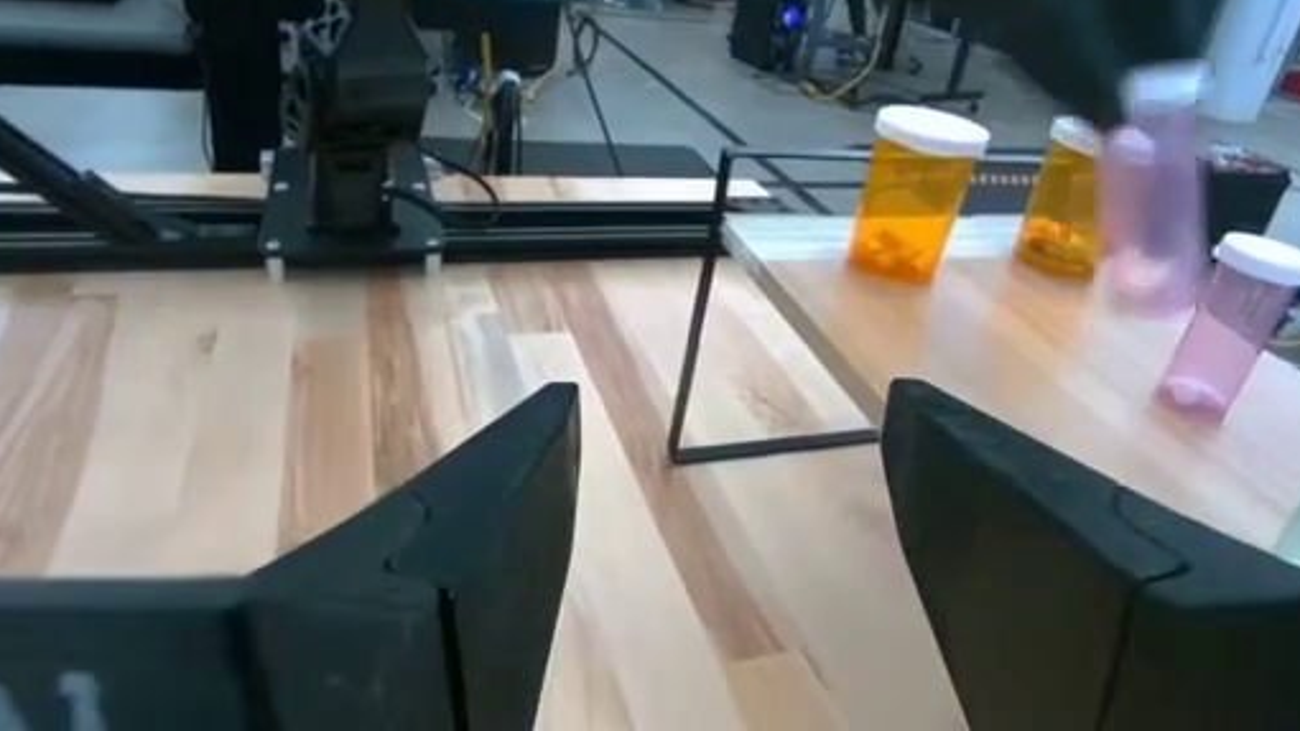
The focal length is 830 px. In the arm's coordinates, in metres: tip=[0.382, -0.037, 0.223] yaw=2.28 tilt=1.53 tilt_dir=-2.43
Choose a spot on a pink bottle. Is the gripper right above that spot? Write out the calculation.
Pink bottle: at (1265, 268)
Spot straight below the gripper: below the picture
Offset right in the picture ≈ 0.187 m
Offset up in the picture ≈ 0.152 m
Picture right, in the arm's axes = (cos(yaw), sin(yaw)) = (cos(2.28), sin(2.28)) = (-0.651, 0.759)
Picture up, in the arm's axes = (-sin(yaw), cos(yaw)) = (-0.759, -0.651)
Move = offset right × picture right + offset up × picture up = 0.187 × (-0.651, 0.759) + 0.152 × (-0.759, -0.651) = (-0.237, 0.043) m
Goal = tip + move = (0.382, -0.037) + (-0.237, 0.043) = (0.145, 0.006) m
Length of the move = √((-0.237)² + 0.043²) = 0.241 m
Lined up (within 0.02 m)? 0.241 ≥ 0.02, so no
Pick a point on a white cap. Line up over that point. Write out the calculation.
White cap: at (931, 131)
Spot straight below the gripper: below the picture
Offset right in the picture ≈ 0.099 m
Offset up in the picture ≈ 0.235 m
Picture right, in the arm's axes = (cos(yaw), sin(yaw)) = (cos(2.28), sin(2.28)) = (-0.651, 0.759)
Picture up, in the arm's axes = (-sin(yaw), cos(yaw)) = (-0.759, -0.651)
Move = offset right × picture right + offset up × picture up = 0.099 × (-0.651, 0.759) + 0.235 × (-0.759, -0.651) = (-0.243, -0.078) m
Goal = tip + move = (0.382, -0.037) + (-0.243, -0.078) = (0.139, -0.115) m
Length of the move = √((-0.243)² + (-0.078)²) = 0.255 m
Lined up before moving (within 0.02 m)? 0.255 ≥ 0.02, so no
